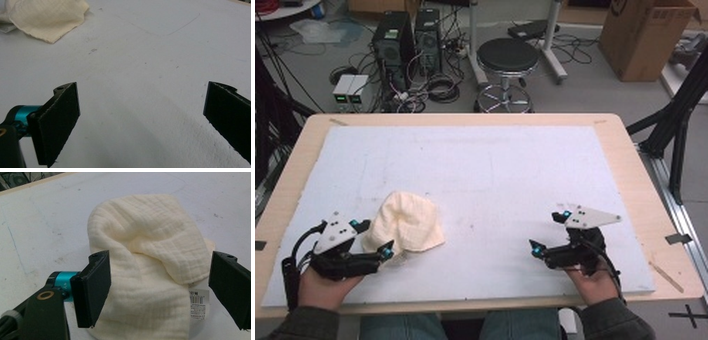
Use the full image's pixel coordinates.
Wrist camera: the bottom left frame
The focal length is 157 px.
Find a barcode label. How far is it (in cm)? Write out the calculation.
Pixel: (198, 301)
Endpoints: (199, 289), (199, 319)
Size in pixels = 319 - 289 = 30 px
Actual size ≈ 2.9 cm
Distance from the camera = focal length × actual size / size in pixels = 157 × 2.9 / 30 = 15.2 cm
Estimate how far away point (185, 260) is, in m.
0.138
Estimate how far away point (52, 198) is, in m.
0.319
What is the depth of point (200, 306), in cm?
15.5
